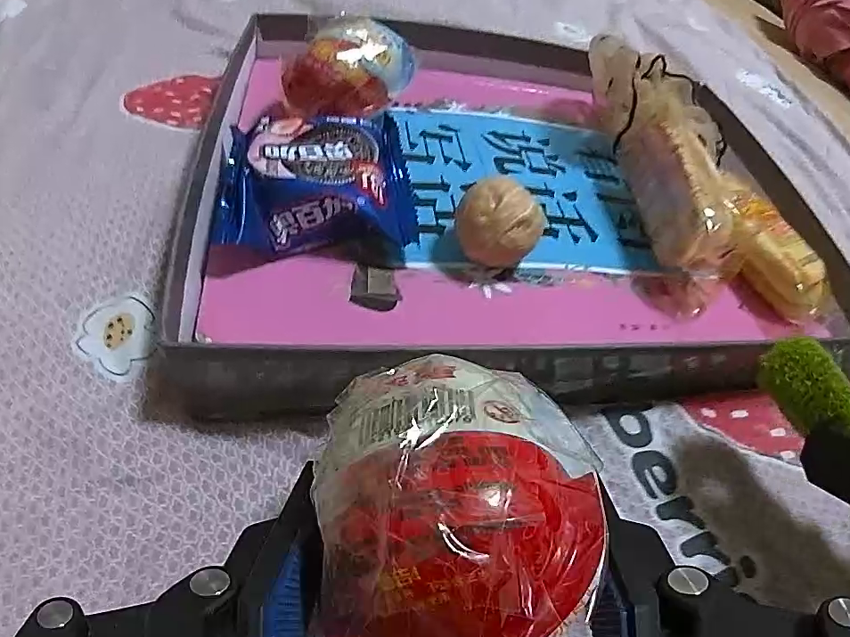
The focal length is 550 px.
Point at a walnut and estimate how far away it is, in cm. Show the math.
Pixel: (500, 220)
Edges: (462, 257), (529, 191)
Apparent size = sqrt((529 - 462)^2 + (257 - 191)^2) = 94 px
Real size: about 3.5 cm
Distance = focal length * real size / apparent size = 550 * 3.5 / 94 = 20.5 cm
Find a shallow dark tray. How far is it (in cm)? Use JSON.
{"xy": [538, 313], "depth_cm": 20.4}
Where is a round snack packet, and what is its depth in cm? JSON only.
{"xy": [455, 508], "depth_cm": 7.6}
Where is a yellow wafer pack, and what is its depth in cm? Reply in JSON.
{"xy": [785, 249], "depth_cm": 22.6}
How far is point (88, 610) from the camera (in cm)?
10.2
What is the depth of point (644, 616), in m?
0.072
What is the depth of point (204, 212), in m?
0.176
